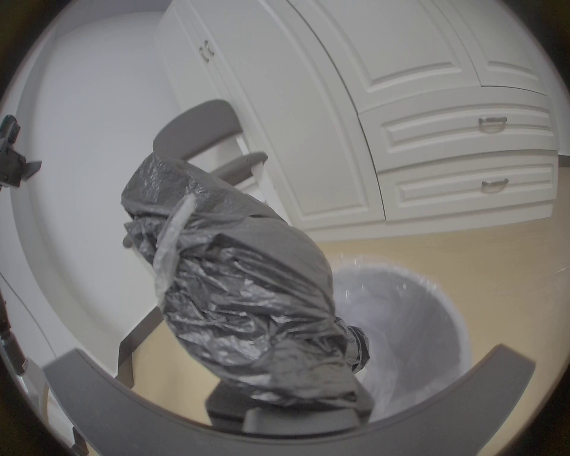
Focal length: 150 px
[request] What's the additional depth of point (344, 251) compared with point (367, 139)?
[reply] ~21.7 cm.
[request] how far away is point (235, 131) from the camera in this shot
[reply] ~54.3 cm.
[request] What distance is point (387, 277) from the camera at?
[reply] ~16.3 cm.
[request] Which of these two is further from the camera: point (171, 139), point (366, 96)?
[reply] Point (171, 139).
[request] Taking depth into account, what's the distance between point (366, 96) and point (171, 139)?
[reply] ~72.0 cm.
